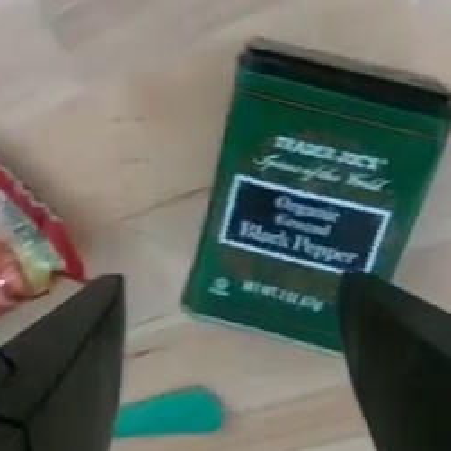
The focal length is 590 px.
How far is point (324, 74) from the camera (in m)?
0.148
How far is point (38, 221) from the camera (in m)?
0.193
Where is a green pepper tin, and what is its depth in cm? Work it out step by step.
Pixel: (320, 200)
Endpoints: (287, 337), (353, 61)
Apparent size = sqrt((353 - 287)^2 + (337 - 61)^2) = 284 px
True size: about 8.2 cm
Depth = focal length * true size / apparent size = 590 * 8.2 / 284 = 17.0 cm
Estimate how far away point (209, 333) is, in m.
0.220
